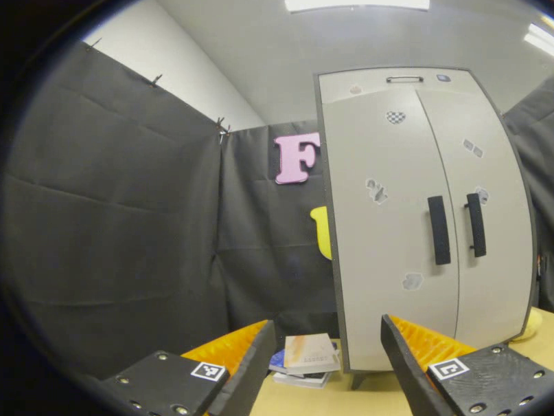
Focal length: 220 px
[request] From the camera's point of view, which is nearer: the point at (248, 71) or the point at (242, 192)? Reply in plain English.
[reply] Of the point at (248, 71) and the point at (242, 192), the camera is closer to the point at (242, 192).
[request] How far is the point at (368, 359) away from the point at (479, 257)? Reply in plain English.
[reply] distance from the point at (368, 359) to the point at (479, 257) is roughly 38 cm
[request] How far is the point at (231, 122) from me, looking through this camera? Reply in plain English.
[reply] The depth of the point at (231, 122) is 192 cm.
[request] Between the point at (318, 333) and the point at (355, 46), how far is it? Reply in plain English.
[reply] A straight line from the point at (355, 46) to the point at (318, 333) would be 261 cm long.
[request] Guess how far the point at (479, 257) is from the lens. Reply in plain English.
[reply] Relative to the camera, the point at (479, 257) sits at a depth of 31 cm.
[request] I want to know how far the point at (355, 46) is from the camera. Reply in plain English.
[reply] From the look of it, the point at (355, 46) is 143 cm from the camera.
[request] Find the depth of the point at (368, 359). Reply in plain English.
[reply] The camera depth at the point at (368, 359) is 38 cm.
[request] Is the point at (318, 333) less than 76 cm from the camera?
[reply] Nope
